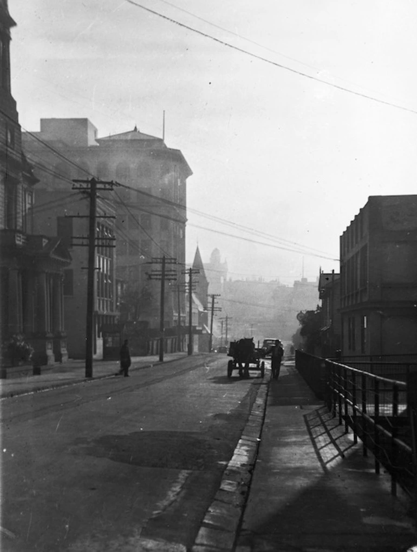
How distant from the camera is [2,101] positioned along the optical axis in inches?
1586

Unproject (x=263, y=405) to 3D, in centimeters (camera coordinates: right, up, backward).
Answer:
(154, -363, -2027)

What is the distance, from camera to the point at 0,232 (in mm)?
38438

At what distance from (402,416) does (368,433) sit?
3.45 ft

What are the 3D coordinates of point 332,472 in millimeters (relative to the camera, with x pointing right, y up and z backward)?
(1587, -2521, -9297)

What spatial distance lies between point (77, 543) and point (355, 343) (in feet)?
117

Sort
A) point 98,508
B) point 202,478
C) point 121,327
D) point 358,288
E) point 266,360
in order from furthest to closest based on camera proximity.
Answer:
point 266,360 > point 121,327 > point 358,288 > point 202,478 > point 98,508

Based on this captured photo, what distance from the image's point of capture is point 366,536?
6270 millimetres

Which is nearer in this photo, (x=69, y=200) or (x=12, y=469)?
(x=12, y=469)

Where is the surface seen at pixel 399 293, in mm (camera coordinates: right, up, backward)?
(9283, -840, -35156)

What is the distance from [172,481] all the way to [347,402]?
4.54 meters

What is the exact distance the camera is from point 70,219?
61.2 meters

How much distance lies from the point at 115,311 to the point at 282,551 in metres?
64.6

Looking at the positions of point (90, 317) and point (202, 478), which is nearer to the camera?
point (202, 478)

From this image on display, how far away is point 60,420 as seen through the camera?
14766 mm

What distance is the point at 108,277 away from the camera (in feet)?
220

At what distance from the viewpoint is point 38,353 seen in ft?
144

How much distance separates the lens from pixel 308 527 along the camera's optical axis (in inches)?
259

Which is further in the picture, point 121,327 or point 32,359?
point 121,327

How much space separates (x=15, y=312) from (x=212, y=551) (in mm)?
35522

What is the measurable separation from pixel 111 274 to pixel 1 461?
58545 millimetres

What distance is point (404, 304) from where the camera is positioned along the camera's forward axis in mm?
34812

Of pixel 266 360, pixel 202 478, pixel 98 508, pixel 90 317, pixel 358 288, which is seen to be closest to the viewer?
pixel 98 508
